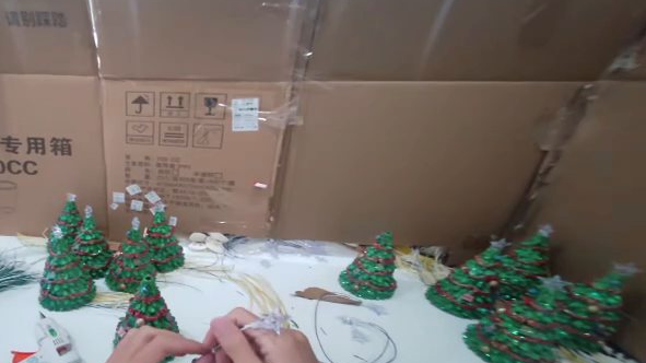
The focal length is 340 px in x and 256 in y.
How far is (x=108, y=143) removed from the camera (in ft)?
2.087

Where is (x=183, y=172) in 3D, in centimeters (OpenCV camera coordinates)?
(-28.3, -2.7, 69.1)

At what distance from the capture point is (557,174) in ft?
2.862

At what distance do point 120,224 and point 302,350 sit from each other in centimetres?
61.9

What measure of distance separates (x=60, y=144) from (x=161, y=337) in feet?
1.988

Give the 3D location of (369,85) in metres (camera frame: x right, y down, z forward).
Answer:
(0.072, -0.227, 0.706)

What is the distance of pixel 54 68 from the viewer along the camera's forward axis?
1.786 feet

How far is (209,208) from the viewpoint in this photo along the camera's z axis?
72.9 cm

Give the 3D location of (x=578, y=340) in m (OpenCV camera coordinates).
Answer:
(0.376, 0.341, 0.740)

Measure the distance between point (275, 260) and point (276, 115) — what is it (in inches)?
16.82

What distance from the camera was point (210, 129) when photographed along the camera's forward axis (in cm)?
66.9

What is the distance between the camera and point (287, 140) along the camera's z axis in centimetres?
71.3

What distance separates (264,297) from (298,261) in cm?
18.9

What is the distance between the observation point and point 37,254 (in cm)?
57.4

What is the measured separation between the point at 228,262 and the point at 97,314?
31.5cm

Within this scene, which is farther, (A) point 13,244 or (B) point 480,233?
(B) point 480,233

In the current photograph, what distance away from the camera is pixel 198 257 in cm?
73.0

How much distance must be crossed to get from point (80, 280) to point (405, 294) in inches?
24.82

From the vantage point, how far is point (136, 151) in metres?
0.654
